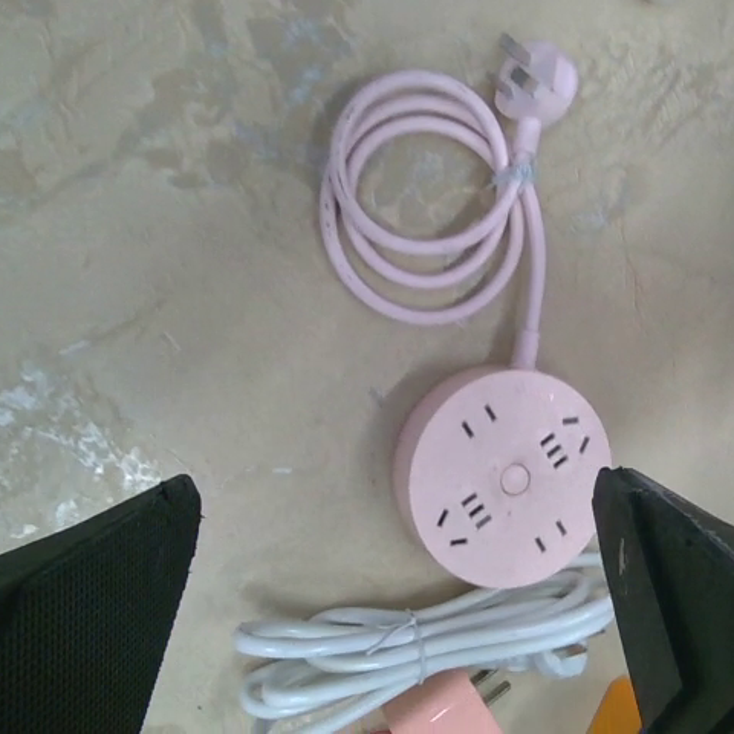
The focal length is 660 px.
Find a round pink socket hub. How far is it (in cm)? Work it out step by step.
Position in the image: (500, 450)
Endpoints: (475, 583), (521, 371)
Span in pixels = sqrt((521 - 475)^2 + (583 - 371)^2) = 217 px
Real span: about 9.8 cm
Distance from the camera = focal length * real span / span in pixels = 660 * 9.8 / 217 = 29.8 cm
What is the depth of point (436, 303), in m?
0.314
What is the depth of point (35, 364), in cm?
26.3
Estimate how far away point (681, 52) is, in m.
0.346
